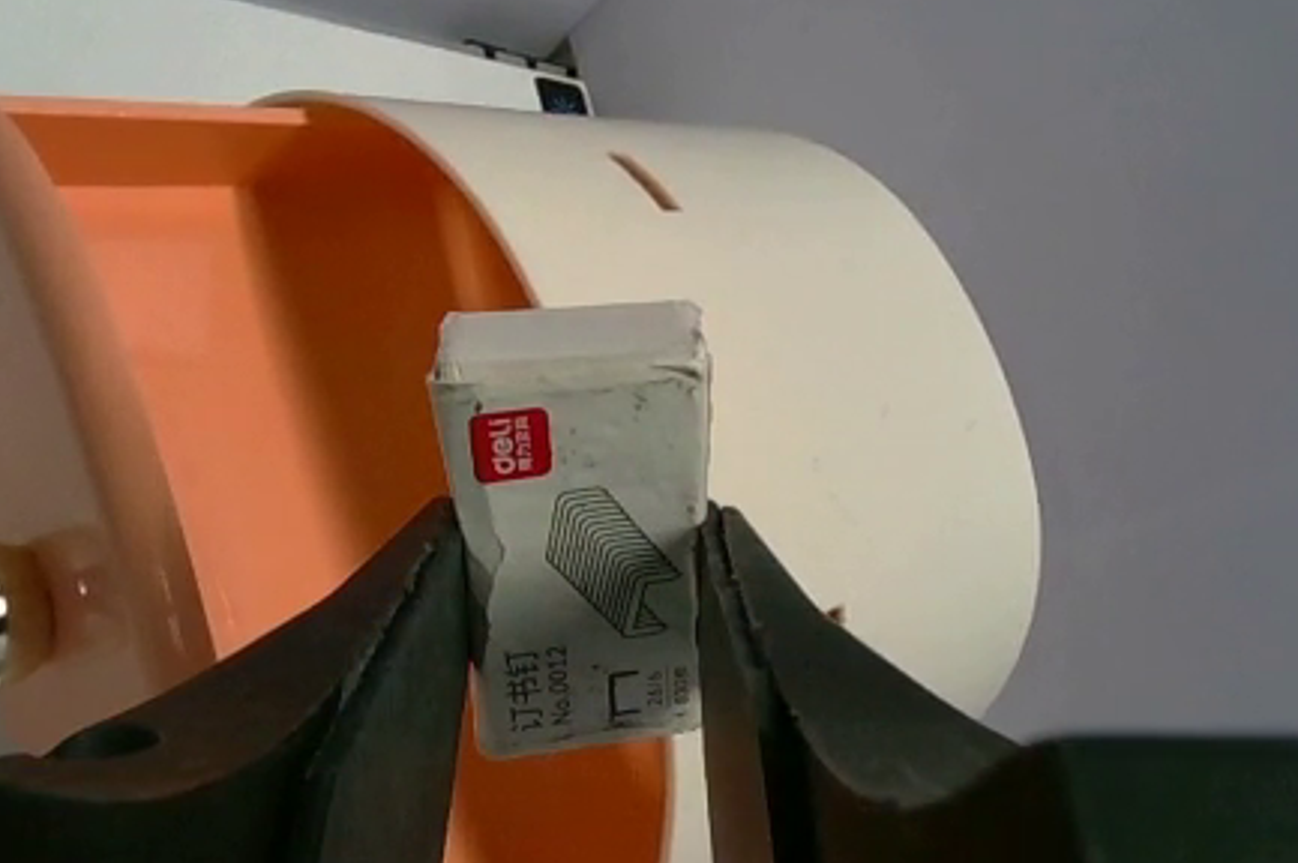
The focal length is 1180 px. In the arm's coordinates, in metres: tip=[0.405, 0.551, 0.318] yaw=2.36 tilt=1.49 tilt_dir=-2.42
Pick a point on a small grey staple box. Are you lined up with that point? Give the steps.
Small grey staple box: at (568, 415)
Spot straight below the gripper: (586, 532)
Gap right in the image ≈ -0.018 m
Gap up in the image ≈ 0.000 m
Image right, in the arm's axes = (cos(yaw), sin(yaw)) = (cos(2.36), sin(2.36)) = (-0.710, 0.704)
Image up, in the arm's axes = (-sin(yaw), cos(yaw)) = (-0.704, -0.710)
Move = gap right · image right + gap up · image up = -0.018 · (-0.710, 0.704) + 0.000 · (-0.704, -0.710) = (0.013, -0.013) m
New position = tip + move = (0.405, 0.551) + (0.013, -0.013) = (0.418, 0.538) m
Distance to move = √(0.013² + (-0.013)²) = 0.018 m
Lined up (within 0.02 m)? 0.018 < 0.02, so yes
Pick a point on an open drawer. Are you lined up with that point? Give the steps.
Open drawer: at (277, 355)
Spot straight below the gripper: (586, 532)
Gap right in the image ≈ -0.007 m
Gap up in the image ≈ 0.082 m
Image right, in the arm's axes = (cos(yaw), sin(yaw)) = (cos(2.36), sin(2.36)) = (-0.710, 0.704)
Image up, in the arm's axes = (-sin(yaw), cos(yaw)) = (-0.704, -0.710)
Move = gap right · image right + gap up · image up = -0.007 · (-0.710, 0.704) + 0.082 · (-0.704, -0.710) = (-0.053, -0.063) m
New position = tip + move = (0.405, 0.551) + (-0.053, -0.063) = (0.352, 0.488) m
Distance to move = √((-0.053)² + (-0.063)²) = 0.082 m
Lined up (within 0.02 m)? 0.082 ≥ 0.02, so no
